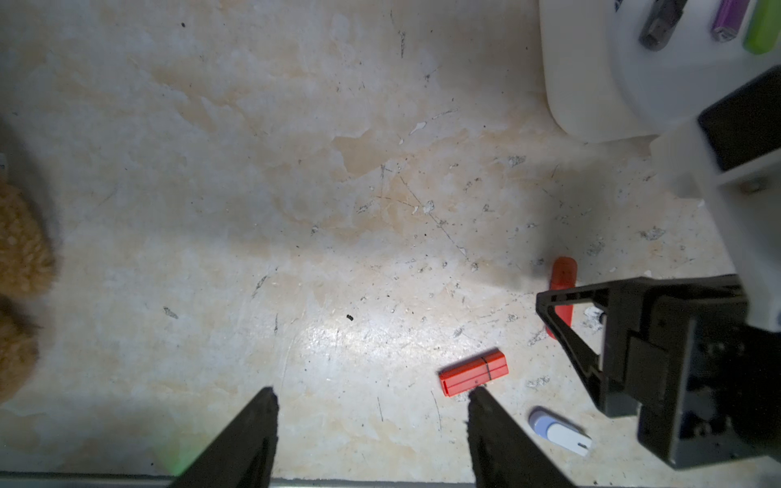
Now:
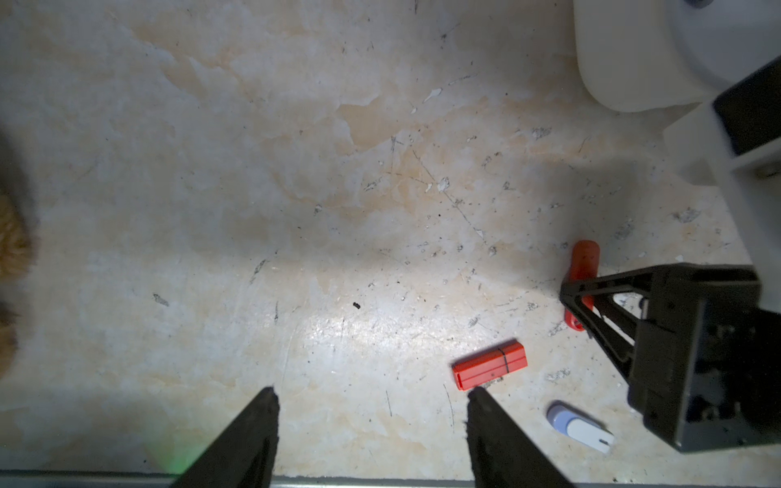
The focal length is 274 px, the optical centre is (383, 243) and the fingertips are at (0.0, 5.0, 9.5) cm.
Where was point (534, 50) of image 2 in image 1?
[508, 88]
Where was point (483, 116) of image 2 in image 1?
[464, 146]
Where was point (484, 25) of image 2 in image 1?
[463, 67]
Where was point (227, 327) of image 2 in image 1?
[230, 338]
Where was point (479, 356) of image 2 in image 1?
[463, 364]
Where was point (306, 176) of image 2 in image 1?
[304, 200]
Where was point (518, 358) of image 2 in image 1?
[499, 366]
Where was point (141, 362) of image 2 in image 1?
[151, 371]
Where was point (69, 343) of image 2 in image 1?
[86, 352]
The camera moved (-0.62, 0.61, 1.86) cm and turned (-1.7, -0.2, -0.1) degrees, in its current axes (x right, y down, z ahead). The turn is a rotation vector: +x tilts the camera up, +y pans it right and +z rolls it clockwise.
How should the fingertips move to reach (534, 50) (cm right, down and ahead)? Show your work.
Match in image 1: (508, 88)
Lens distortion: small
With the camera's turn undone = (508, 88) rotated by (1.7, 0.2, 0.1) degrees = (512, 77)
Shift in y = 77 - 50 = 27 px
Pixels from centre = 77 - 243 = -166 px
Depth = (focal length * move down - pixels from centre * move ahead) / shift = (274 * 0.61 - (-166) * 1.86) / 27 = (167.14 - (-308.76)) / 27 = 475.9 / 27 = 17.6 cm
Right of the camera ~ 9.7 cm
Down from the camera ~ -11.7 cm
From the fingertips = (right, down, depth) - fingertips = (9.7, -11.7, 17.6) - (0.0, 5.0, 9.5) = (9.7, -16.7, 8.1) cm
Between the fingers? no
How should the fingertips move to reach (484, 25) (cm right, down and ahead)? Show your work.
Match in image 1: (463, 67)
Lens distortion: small
With the camera's turn undone = (463, 67) rotated by (1.7, 0.2, 0.1) degrees = (466, 55)
Shift in y = 55 - 25 = 30 px
Pixels from centre = 55 - 243 = -188 px
Depth = (focal length * move down - pixels from centre * move ahead) / shift = (274 * 0.61 - (-188) * 1.86) / 30 = (167.14 - (-349.68)) / 30 = 516.82 / 30 = 17.2 cm
Right of the camera ~ 6.4 cm
Down from the camera ~ -12.9 cm
From the fingertips = (right, down, depth) - fingertips = (6.4, -12.9, 17.2) - (0.0, 5.0, 9.5) = (6.4, -17.9, 7.7) cm
Between the fingers? no
